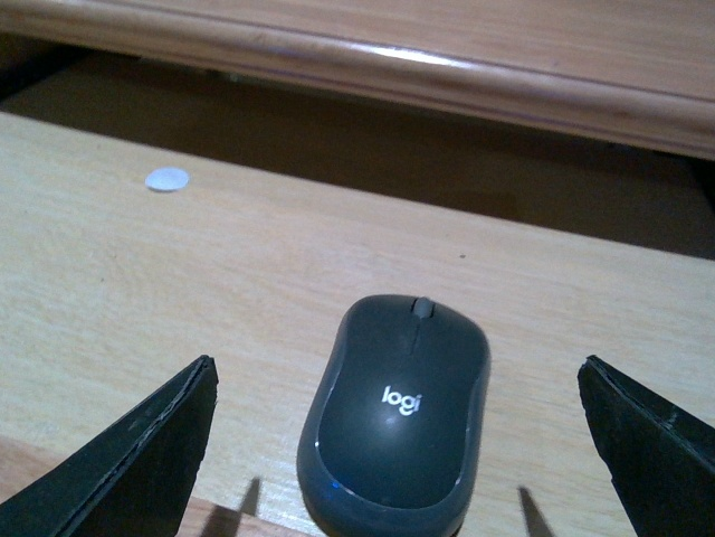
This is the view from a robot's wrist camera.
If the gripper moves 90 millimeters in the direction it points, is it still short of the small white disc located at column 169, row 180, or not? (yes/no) yes
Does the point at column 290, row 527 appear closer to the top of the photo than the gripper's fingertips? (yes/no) no
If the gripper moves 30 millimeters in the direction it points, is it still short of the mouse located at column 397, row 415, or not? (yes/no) no
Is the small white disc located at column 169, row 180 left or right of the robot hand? left
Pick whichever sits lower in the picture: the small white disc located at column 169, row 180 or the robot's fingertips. the robot's fingertips
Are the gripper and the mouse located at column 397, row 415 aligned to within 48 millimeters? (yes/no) yes
